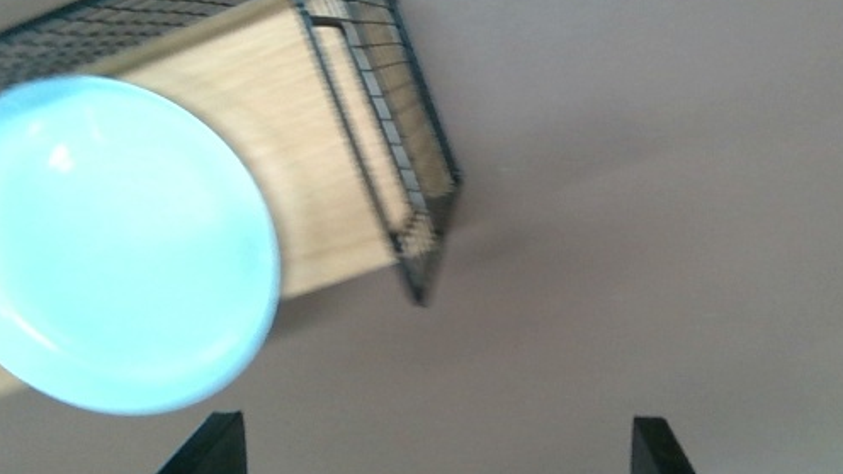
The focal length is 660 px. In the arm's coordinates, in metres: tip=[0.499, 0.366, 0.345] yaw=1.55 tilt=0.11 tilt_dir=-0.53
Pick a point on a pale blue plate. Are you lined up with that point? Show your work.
Pale blue plate: at (113, 259)
Going straight down, the gripper lands at: (493, 176)
Gap right in the image ≈ -0.205 m
Gap up in the image ≈ -0.015 m
Image right, in the arm's axes = (cos(yaw), sin(yaw)) = (cos(1.55), sin(1.55)) = (0.021, 1.000)
Image up, in the arm's axes = (-sin(yaw), cos(yaw)) = (-1.000, 0.021)
Move = gap right × image right + gap up × image up = -0.205 × (0.021, 1.000) + (-0.015) × (-1.000, 0.021) = (0.011, -0.205) m
Target = tip + move = (0.499, 0.366) + (0.011, -0.205) = (0.510, 0.161) m
Length of the move = √(0.011² + (-0.205)²) = 0.205 m
Lined up (within 0.02 m)? 0.205 ≥ 0.02, so no
